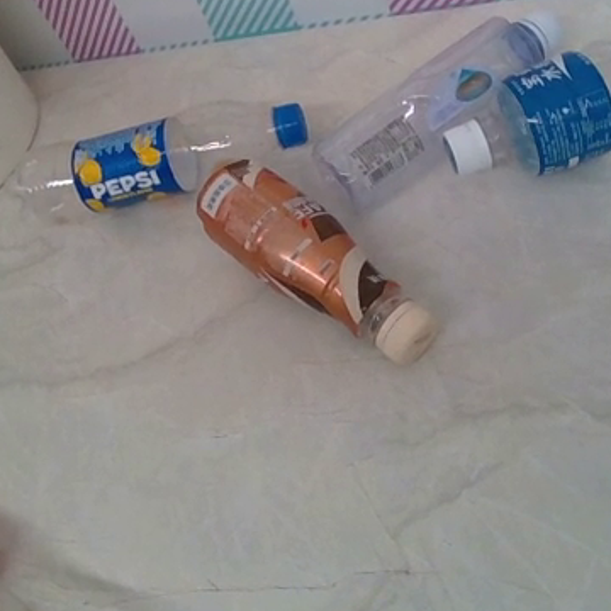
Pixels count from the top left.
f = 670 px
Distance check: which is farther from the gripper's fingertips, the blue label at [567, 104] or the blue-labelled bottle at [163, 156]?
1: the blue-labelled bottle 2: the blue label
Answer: 1
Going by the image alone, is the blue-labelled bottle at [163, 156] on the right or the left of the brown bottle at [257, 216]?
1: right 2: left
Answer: 2
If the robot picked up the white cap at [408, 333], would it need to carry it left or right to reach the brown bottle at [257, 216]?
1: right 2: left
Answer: 2
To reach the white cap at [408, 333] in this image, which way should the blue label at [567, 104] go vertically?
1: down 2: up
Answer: 1
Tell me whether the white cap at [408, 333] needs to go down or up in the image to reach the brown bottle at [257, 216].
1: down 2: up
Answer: 2
